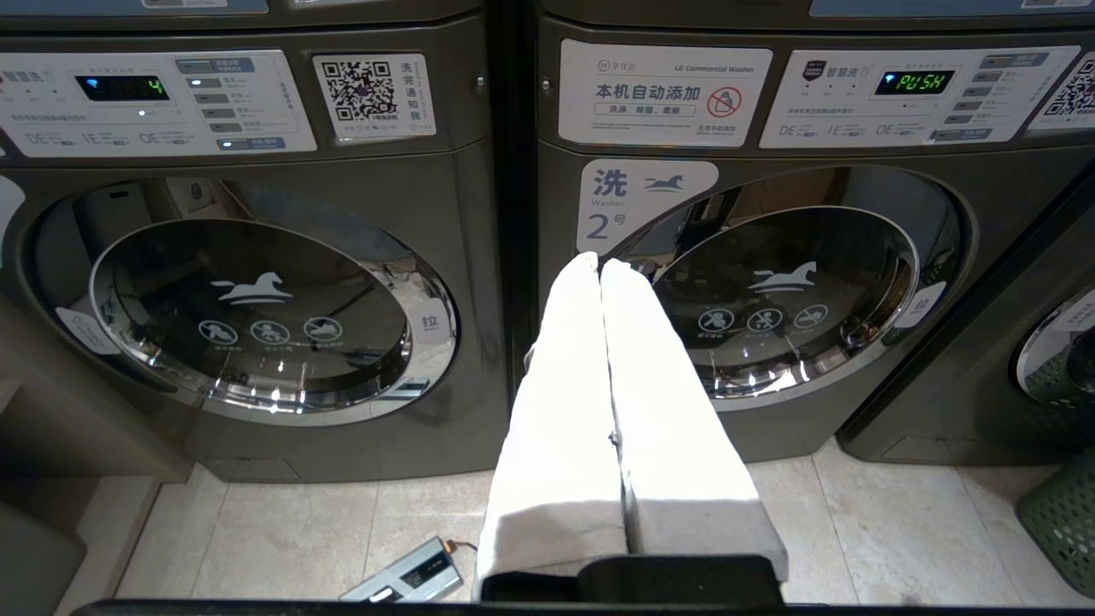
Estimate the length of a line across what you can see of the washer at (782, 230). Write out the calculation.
Actual size ≈ 63.6 cm
Opposite edges: (539, 230), (1023, 230)
Size in pixels = 1023 - 539 = 484 px
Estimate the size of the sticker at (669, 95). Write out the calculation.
Actual size ≈ 19.0 cm
Opposite edges: (559, 90), (756, 99)
Size in pixels = √((756 - 559)² + (99 - 90)²) = 197 px
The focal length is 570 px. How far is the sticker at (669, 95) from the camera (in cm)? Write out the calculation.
Distance from the camera = focal length · actual size / size in pixels = 570 · 19.0 / 197 = 55.0 cm
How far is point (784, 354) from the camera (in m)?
0.938
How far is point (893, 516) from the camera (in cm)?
122.7
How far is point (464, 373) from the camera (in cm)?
93.5
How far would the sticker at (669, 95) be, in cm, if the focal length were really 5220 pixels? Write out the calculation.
Distance from the camera = focal length · actual size / size in pixels = 5220 · 19.0 / 197 = 503.5 cm
